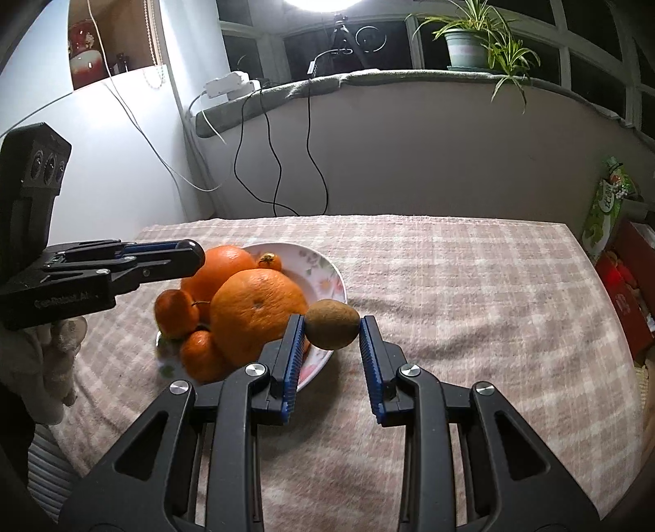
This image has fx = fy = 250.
Question: Does the brown kiwi-like fruit at pixel [330, 322] have a width larger than 0.54 inches? Answer yes or no.
Answer: yes

Question: what is distance between the floral white plate at pixel [319, 279] and the brown kiwi-like fruit at pixel [330, 322]
(in inches)
Answer: 4.2 inches

Question: Estimate depth: the floral white plate at pixel [319, 279]. (in inches)
Answer: 8.5 inches

